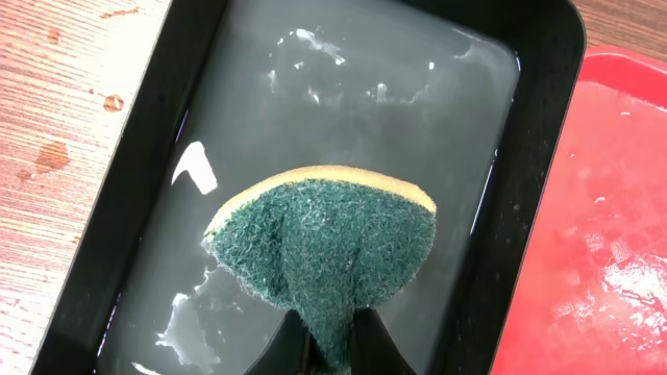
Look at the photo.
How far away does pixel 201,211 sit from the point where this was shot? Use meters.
0.18

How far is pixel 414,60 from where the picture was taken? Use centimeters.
19

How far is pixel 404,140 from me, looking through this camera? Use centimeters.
19

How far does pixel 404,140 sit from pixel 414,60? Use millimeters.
46

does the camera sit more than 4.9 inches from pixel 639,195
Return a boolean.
true

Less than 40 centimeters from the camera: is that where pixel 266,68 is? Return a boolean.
true

